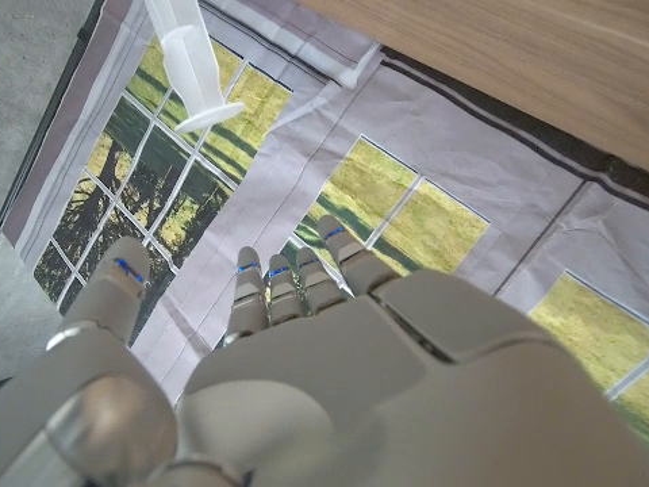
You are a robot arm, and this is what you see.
The spot at pixel 287,43 is how far from the camera in centimetres? Format: JSON
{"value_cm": 56.6}
does the camera sit more than 46 cm from the spot at pixel 29,344
Format: JSON
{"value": true}
In this image, is the spot at pixel 222,260 over 90 cm away from the camera? Format: JSON
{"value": false}
Straight-line distance, the spot at pixel 83,25 to the spot at pixel 222,260 in centimetres? Format: JSON
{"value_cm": 68.0}
How much distance lies between the spot at pixel 29,344 and the spot at pixel 172,129, point to point in centimetres? Format: JSON
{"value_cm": 113.3}
Could you estimate how far the spot at pixel 83,25 is from the camera in centimetres? Format: JSON
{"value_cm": 67.7}
Is the gap between the camera and the spot at pixel 60,230 smaller than 100 cm? Format: JSON
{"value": true}
